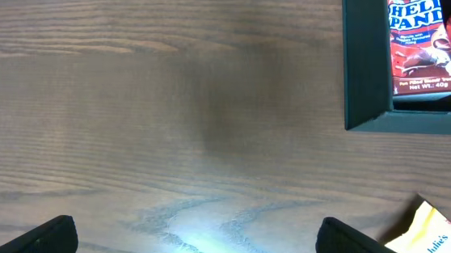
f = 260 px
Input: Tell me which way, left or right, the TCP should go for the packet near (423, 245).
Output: Right.
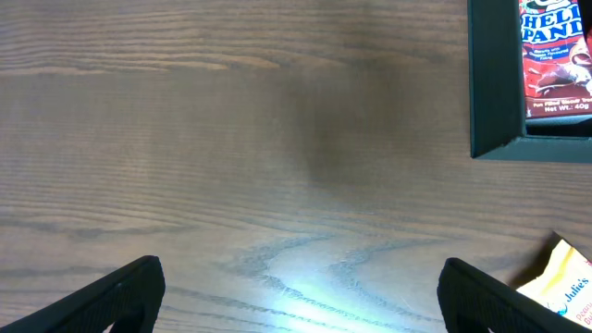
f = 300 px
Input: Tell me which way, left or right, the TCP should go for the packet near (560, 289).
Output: Right.
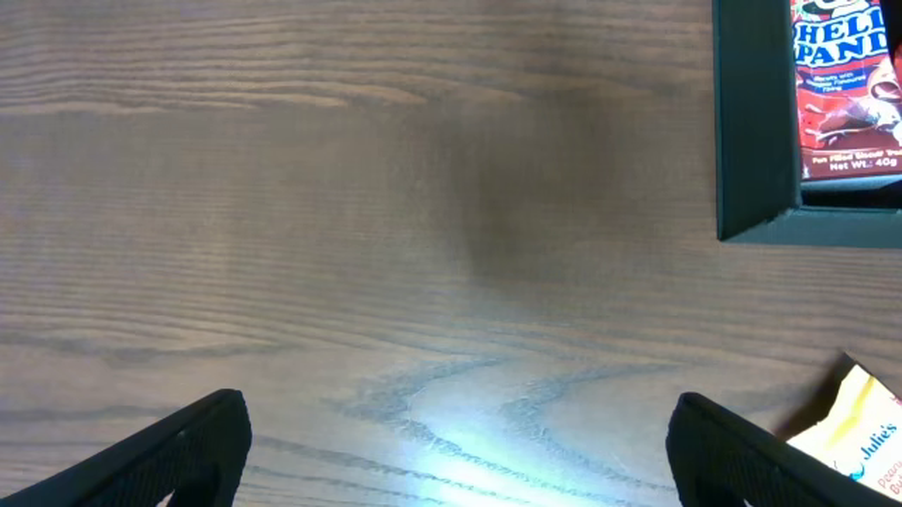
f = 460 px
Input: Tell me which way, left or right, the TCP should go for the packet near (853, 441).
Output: Right.
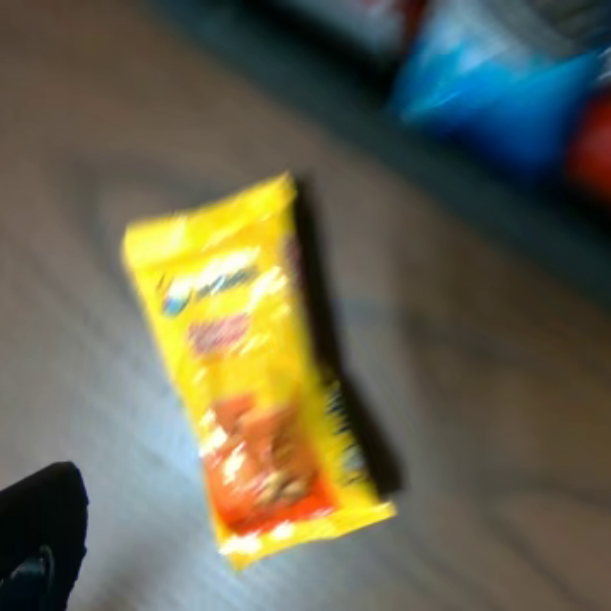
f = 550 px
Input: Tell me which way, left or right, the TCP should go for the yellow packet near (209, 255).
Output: Left.
